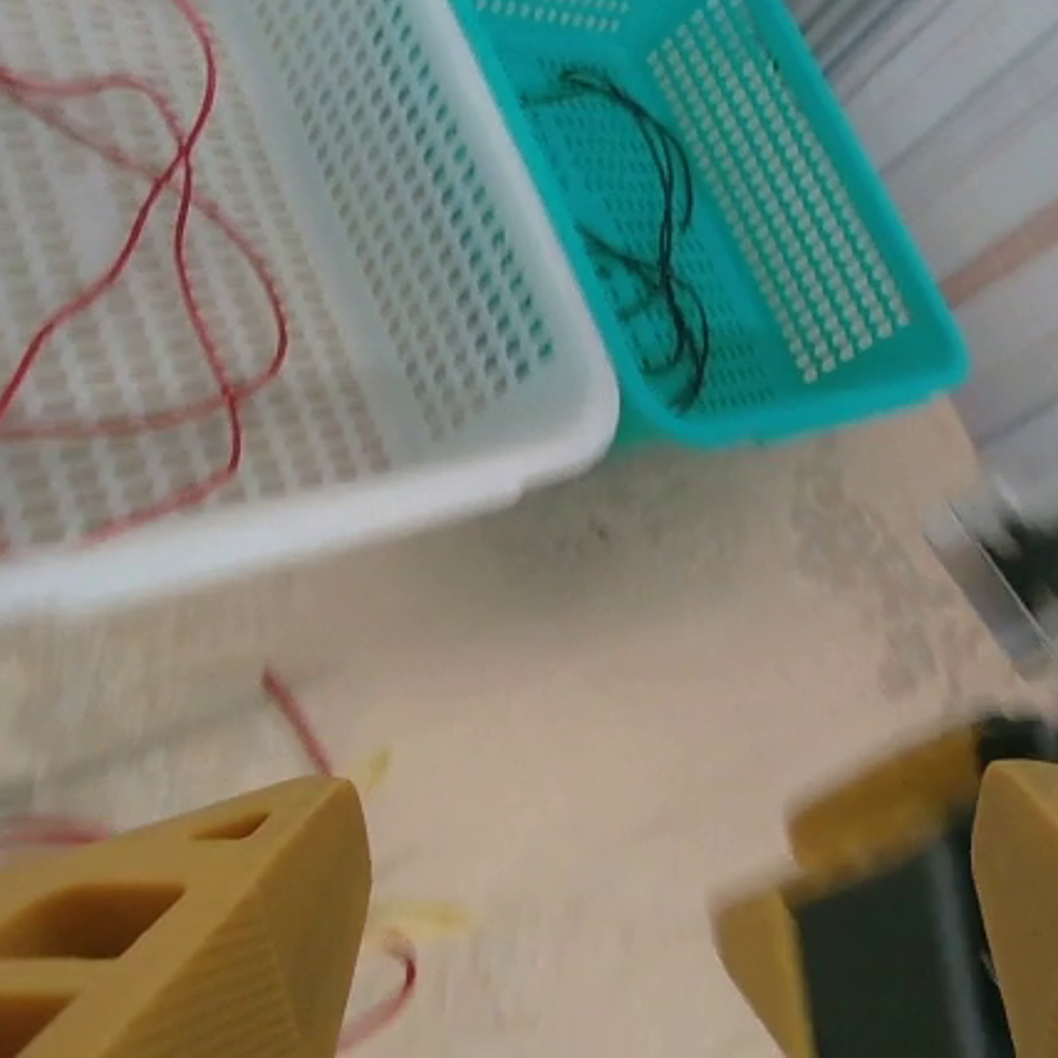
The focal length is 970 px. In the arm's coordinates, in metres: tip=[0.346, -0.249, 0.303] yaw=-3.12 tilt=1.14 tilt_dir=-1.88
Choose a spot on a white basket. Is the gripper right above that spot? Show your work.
White basket: pixel (447, 387)
Going straight down, the gripper lands at: (107, 990)
Error right in the image ≈ 0.060 m
Error up in the image ≈ 0.227 m
Image right, in the arm's axes = (cos(yaw), sin(yaw)) = (cos(-3.12), sin(-3.12)) = (-1.000, -0.022)
Image up, in the arm's axes = (-sin(yaw), cos(yaw)) = (0.022, -1.000)
Move = error right × image right + error up × image up = 0.060 × (-1.000, -0.022) + 0.227 × (0.022, -1.000) = (-0.055, -0.228) m
New position = tip + move = (0.346, -0.249) + (-0.055, -0.228) = (0.291, -0.477) m
Length of the move = √((-0.055)² + (-0.228)²) = 0.235 m
Lined up (within 0.02 m)? 0.235 ≥ 0.02, so no
